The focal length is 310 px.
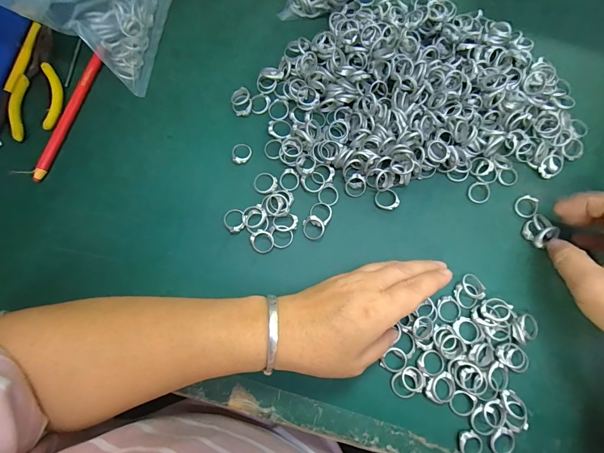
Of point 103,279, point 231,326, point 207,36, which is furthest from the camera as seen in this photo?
point 207,36

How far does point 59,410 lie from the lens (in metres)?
0.19

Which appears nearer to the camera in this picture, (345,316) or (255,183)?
(345,316)

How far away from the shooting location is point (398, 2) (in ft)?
1.06

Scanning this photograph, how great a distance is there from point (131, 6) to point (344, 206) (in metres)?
0.29

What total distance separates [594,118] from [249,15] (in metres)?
0.37

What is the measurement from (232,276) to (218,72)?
0.21 meters

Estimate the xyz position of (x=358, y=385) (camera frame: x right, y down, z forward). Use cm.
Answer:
(4.8, 13.5, 26.4)

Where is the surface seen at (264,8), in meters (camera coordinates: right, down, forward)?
(-0.040, -0.231, 0.329)

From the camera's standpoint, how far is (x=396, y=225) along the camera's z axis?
28.8 centimetres

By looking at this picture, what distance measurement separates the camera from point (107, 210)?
0.957 feet

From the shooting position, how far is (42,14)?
0.827ft

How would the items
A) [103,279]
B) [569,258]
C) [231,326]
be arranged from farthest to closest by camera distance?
[103,279] > [569,258] > [231,326]

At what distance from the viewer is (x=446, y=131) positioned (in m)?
0.30

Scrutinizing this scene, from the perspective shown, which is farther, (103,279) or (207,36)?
(207,36)

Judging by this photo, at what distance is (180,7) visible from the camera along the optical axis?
333mm

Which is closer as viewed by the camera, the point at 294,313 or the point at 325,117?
the point at 294,313

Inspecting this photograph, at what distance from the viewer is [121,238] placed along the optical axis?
0.945 feet

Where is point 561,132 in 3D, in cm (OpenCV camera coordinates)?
(25.5, -9.2, 30.4)

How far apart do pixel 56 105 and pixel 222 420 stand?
338 mm

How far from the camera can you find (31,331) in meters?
0.20

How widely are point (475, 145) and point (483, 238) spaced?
0.09 metres

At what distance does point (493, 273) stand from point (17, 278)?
42.2 centimetres
